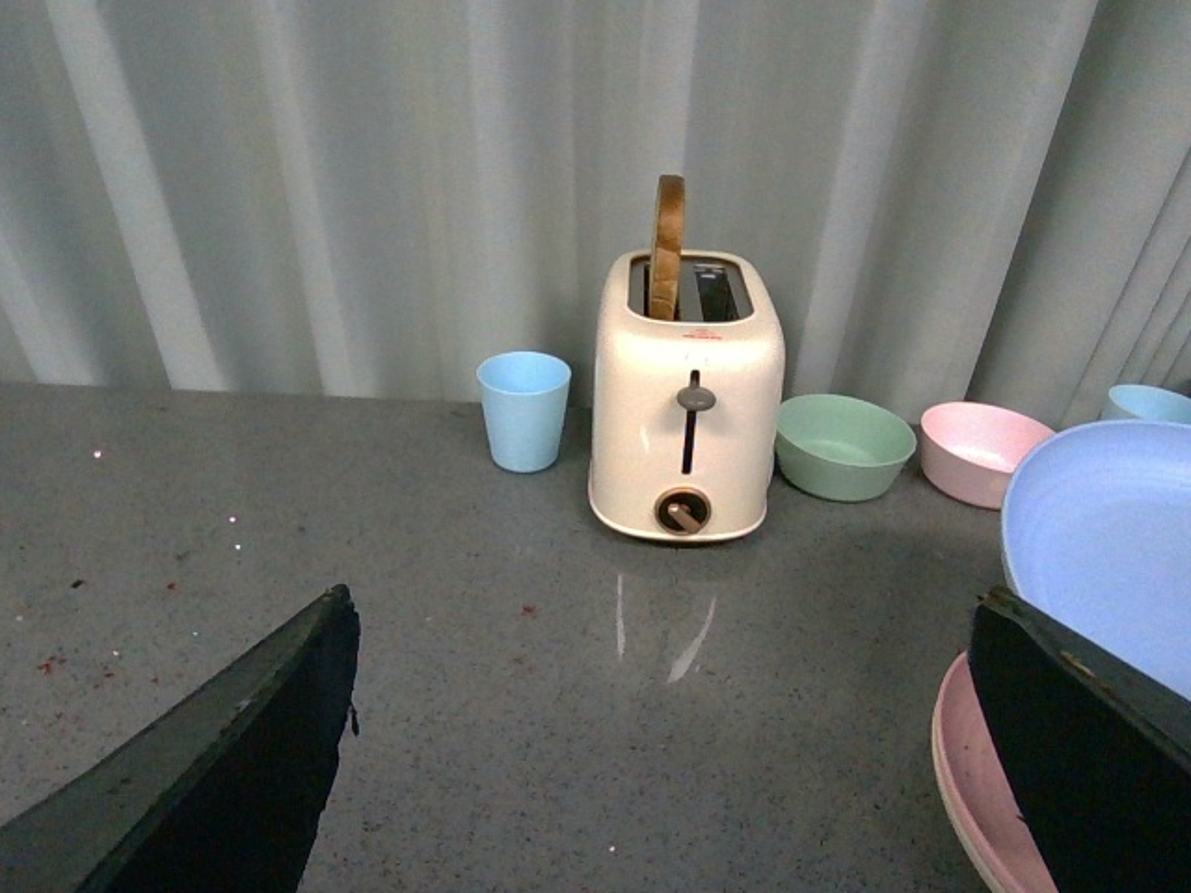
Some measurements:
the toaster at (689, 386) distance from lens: 48 centimetres
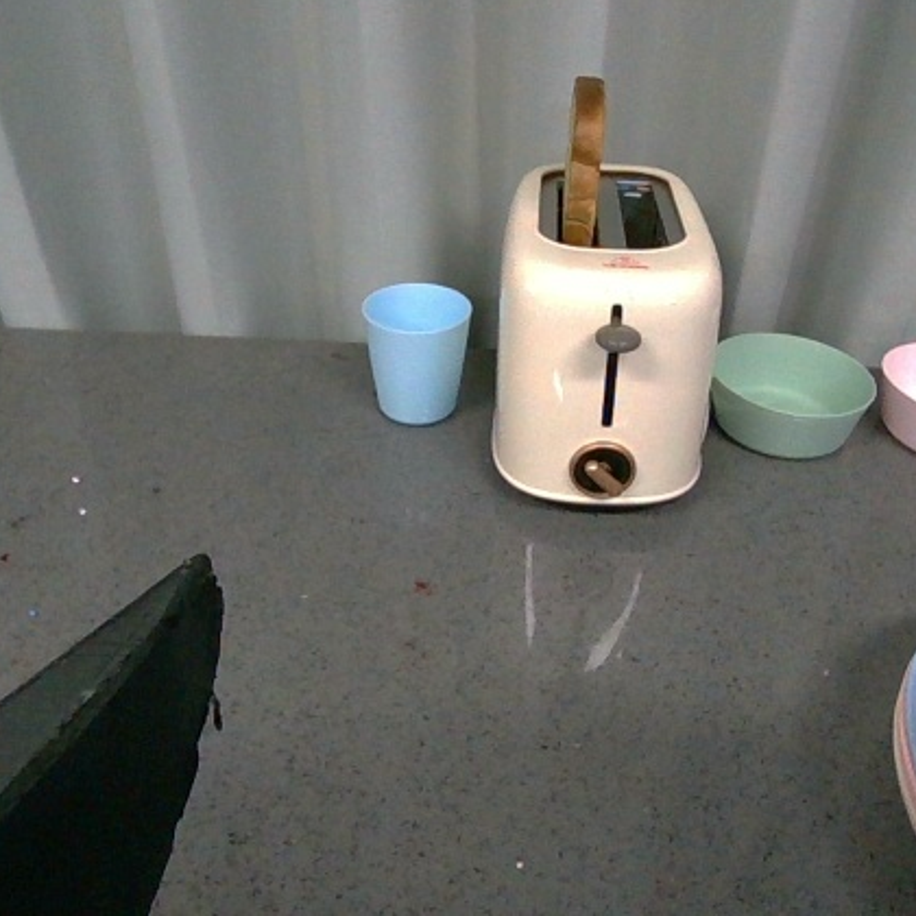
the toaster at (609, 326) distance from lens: 47 centimetres
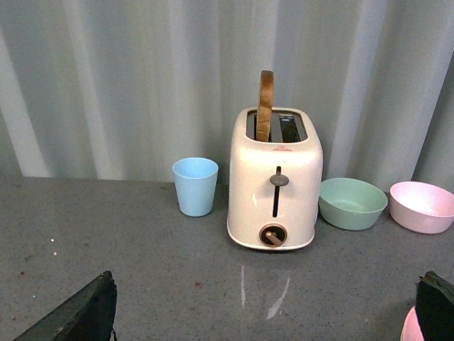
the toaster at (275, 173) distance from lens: 48 centimetres
